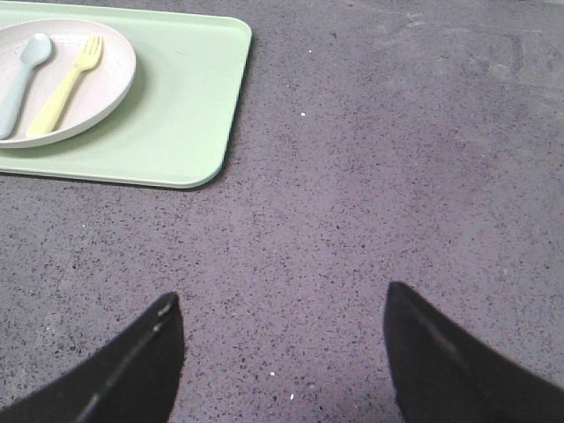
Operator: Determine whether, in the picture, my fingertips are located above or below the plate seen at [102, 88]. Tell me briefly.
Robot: The fingertips appear below the plate seen at [102, 88] in the picture.
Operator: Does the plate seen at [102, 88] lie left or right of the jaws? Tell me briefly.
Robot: Confirmed: left.
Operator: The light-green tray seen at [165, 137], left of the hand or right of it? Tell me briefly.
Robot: Easy: left.
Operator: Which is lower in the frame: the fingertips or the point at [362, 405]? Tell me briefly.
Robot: The point at [362, 405] is lower in the frame.
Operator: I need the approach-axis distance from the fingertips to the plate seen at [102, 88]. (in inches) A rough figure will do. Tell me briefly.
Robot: 15 inches from the fingertips.
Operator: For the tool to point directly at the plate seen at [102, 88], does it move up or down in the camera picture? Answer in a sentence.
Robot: Move the hand up.
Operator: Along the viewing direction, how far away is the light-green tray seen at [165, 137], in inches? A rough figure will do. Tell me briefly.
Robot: Depth: 17 inches.
